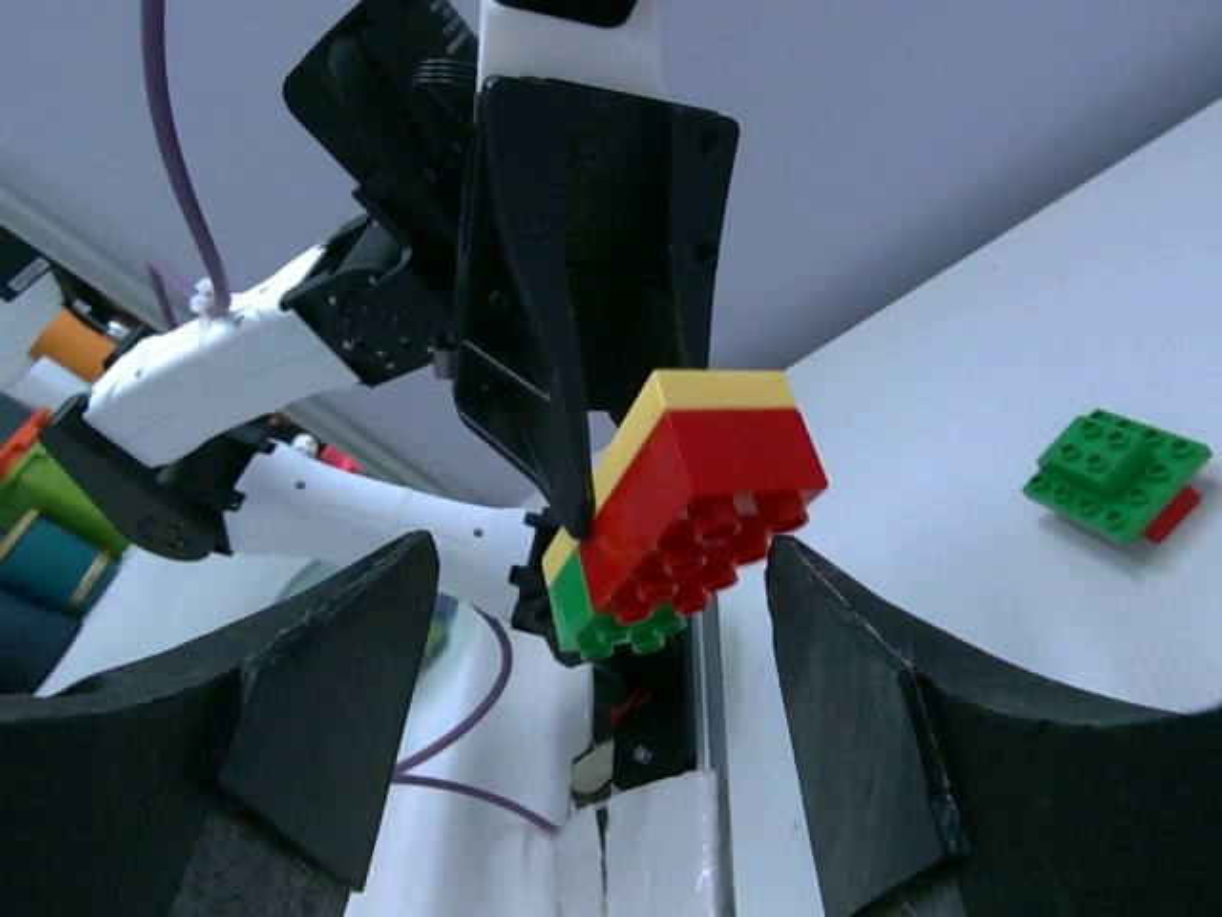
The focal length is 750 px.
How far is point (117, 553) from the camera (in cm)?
215.9
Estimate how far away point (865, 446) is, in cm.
57.3
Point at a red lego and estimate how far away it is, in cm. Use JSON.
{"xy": [718, 482], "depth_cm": 14.3}
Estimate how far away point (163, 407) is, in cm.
41.4
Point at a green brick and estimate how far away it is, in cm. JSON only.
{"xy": [1114, 469], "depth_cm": 37.2}
